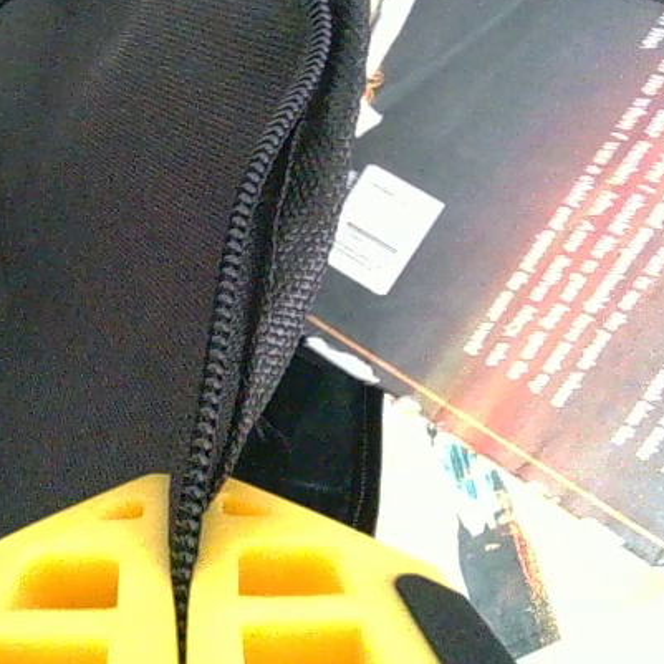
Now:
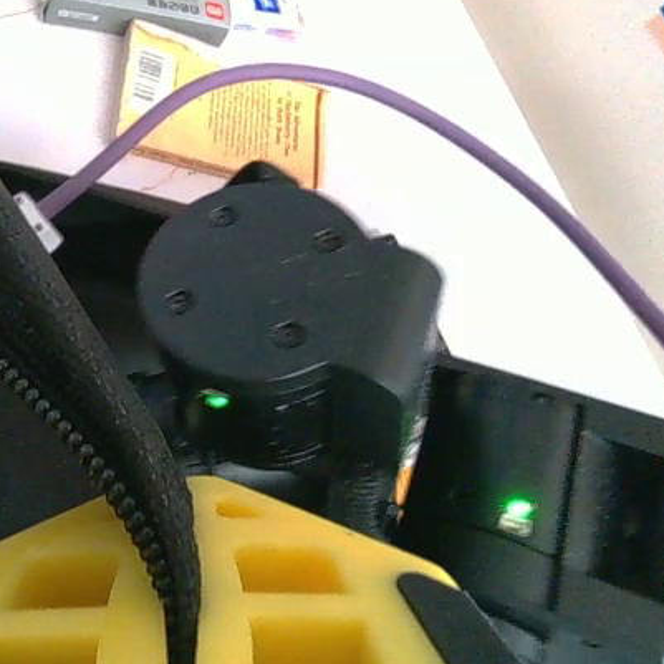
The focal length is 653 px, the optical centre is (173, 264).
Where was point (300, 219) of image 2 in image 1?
moved
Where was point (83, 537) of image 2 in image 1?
on the gripper
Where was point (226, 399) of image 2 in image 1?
moved
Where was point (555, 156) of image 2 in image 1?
out of view
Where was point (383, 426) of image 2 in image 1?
moved
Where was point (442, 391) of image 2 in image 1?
moved
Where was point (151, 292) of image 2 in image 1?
moved
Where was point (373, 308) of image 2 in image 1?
moved
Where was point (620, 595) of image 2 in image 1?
out of view
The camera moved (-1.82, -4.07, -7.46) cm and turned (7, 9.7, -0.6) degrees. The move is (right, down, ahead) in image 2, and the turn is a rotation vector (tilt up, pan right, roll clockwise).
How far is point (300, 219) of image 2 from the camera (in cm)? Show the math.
In image 1: it moved, so can't triangulate
Estimated depth ≈ 15.6 cm
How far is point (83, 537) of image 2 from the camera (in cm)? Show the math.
In image 1: it moves with the camera, so can't triangulate
Estimated depth ≈ 7.3 cm
